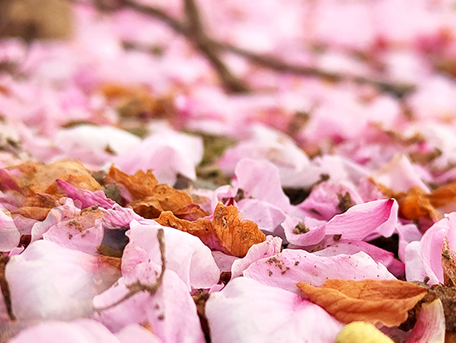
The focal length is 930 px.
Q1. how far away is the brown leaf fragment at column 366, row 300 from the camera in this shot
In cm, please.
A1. 12.8

